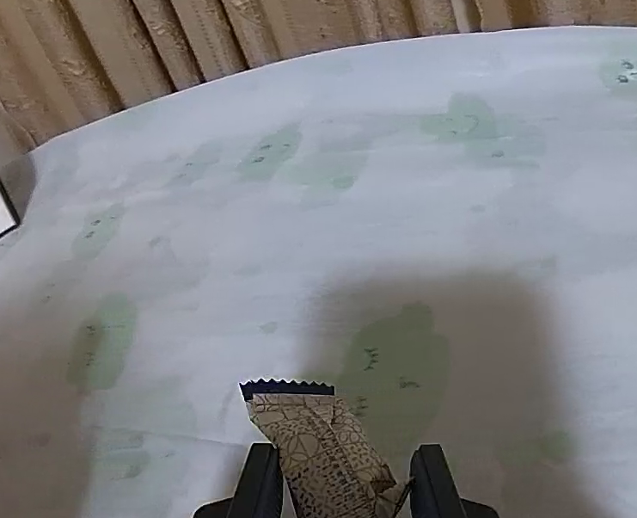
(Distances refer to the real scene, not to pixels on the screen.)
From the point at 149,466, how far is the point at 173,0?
0.814m

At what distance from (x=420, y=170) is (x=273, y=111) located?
0.154 meters

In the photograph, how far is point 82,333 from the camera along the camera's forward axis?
0.266 m

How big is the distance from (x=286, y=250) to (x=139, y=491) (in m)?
0.132

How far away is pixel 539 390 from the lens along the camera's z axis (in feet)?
0.510

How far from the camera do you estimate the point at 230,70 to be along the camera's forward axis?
0.837m

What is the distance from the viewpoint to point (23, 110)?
1.067 meters

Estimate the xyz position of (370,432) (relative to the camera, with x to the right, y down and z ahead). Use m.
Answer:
(0.017, 0.057, 0.166)

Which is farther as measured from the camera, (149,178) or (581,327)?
(149,178)

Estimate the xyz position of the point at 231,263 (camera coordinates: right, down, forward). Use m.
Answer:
(-0.044, 0.002, 0.264)

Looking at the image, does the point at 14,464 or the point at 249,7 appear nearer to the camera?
the point at 14,464

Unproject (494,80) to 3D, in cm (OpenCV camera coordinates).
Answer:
(11.3, -12.0, 32.0)

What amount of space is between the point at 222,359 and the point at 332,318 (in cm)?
4.9

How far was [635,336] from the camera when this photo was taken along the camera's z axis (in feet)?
0.513

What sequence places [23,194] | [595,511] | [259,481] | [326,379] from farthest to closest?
[23,194], [326,379], [595,511], [259,481]

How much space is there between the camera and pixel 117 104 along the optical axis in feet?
3.221

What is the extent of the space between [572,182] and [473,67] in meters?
0.135

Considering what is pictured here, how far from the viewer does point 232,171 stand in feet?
1.136

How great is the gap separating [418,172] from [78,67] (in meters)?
0.887

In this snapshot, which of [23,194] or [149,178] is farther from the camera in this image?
[23,194]

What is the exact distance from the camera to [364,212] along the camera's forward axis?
0.259 m

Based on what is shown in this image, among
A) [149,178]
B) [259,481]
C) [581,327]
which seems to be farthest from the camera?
[149,178]

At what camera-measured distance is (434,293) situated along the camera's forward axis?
0.666 feet
